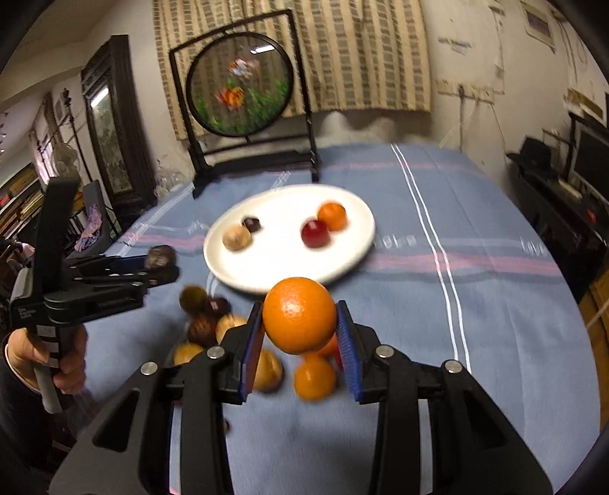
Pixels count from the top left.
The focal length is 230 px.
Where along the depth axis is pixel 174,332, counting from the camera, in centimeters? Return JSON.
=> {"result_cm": 25.6}
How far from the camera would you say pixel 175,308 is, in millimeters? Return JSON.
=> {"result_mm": 288}
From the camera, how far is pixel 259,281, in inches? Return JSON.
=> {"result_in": 11.9}
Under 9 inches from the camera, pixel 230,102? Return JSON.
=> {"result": false}
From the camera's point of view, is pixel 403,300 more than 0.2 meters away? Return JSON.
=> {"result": true}
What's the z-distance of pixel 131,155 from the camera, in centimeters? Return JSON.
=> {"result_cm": 120.4}
